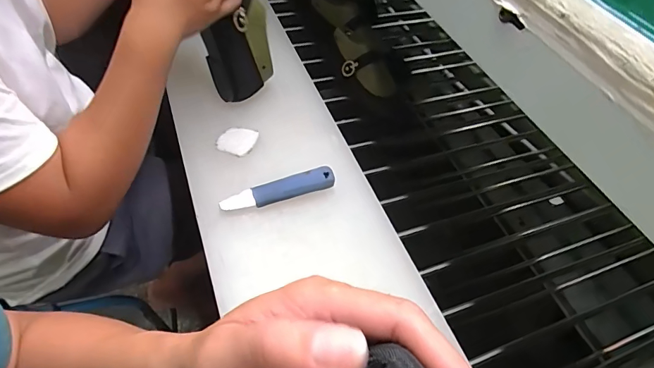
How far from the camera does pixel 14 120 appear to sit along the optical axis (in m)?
0.383

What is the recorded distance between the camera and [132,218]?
73.8 cm

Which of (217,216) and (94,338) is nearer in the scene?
(94,338)

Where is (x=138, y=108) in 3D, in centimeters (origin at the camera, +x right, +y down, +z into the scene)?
(-21.6, -8.6, 47.2)

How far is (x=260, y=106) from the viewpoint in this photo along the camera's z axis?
662 millimetres

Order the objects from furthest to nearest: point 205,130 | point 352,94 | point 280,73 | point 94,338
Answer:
1. point 352,94
2. point 280,73
3. point 205,130
4. point 94,338

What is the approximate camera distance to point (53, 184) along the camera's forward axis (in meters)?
0.418

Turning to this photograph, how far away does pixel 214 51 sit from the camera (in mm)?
637

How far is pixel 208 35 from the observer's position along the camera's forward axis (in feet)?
1.972

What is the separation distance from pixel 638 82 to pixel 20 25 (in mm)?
611

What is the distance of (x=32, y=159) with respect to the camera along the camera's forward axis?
1.290ft

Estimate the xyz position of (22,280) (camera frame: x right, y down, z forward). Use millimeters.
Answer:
(-422, 134, 570)

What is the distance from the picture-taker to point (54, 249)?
574 millimetres

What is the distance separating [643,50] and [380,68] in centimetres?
52.8

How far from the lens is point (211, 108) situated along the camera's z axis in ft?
2.033

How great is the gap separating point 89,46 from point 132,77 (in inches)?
13.95

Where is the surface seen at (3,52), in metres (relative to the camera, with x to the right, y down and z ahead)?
(-0.317, -0.129, 0.404)

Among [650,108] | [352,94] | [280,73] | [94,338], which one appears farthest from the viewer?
[352,94]

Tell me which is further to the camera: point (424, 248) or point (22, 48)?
point (424, 248)

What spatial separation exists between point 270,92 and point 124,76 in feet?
0.830

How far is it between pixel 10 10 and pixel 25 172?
0.222m

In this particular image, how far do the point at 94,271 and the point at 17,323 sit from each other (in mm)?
344
